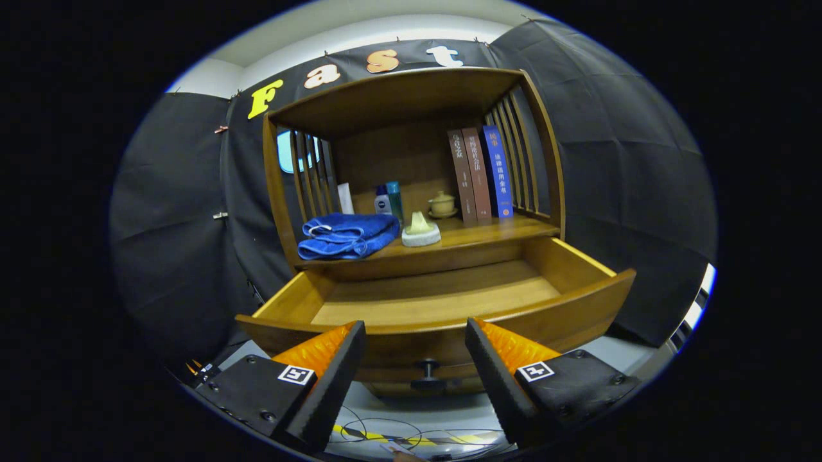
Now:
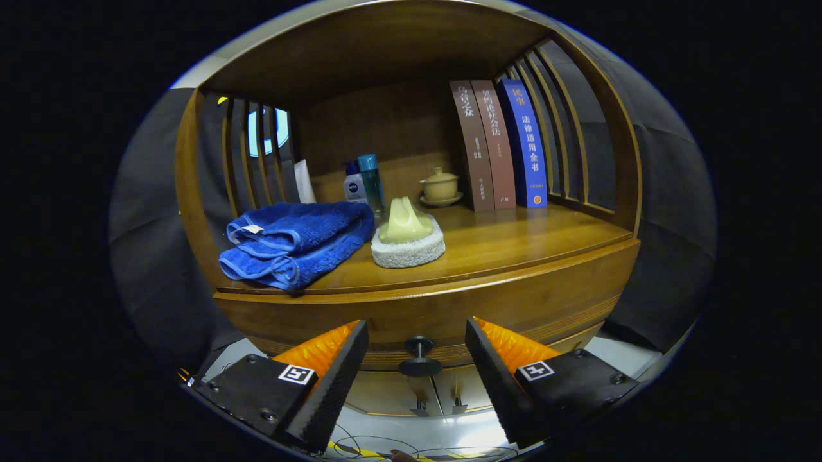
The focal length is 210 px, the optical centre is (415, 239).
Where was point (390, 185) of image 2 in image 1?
[408, 203]
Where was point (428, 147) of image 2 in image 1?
[434, 175]
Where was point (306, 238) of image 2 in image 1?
[366, 231]
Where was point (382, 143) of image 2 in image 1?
[401, 171]
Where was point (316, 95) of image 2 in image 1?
[351, 132]
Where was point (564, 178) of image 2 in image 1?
[524, 195]
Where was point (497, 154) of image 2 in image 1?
[478, 182]
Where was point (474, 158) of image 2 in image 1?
[463, 186]
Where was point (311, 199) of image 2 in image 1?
[351, 211]
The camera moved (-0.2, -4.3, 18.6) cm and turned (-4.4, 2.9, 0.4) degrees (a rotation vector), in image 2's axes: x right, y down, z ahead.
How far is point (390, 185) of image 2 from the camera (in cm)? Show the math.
In image 1: (408, 203)
Lens distortion: too large to triangulate
Depth by eye ≈ 46.7 cm
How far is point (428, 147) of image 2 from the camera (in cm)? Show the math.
In image 1: (434, 175)
Lens distortion: too large to triangulate
Depth by eye ≈ 43.2 cm
